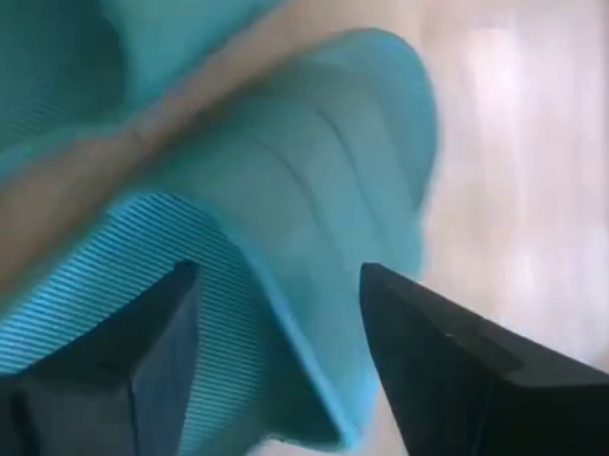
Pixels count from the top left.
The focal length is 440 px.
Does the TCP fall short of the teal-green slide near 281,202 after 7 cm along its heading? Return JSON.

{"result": false}

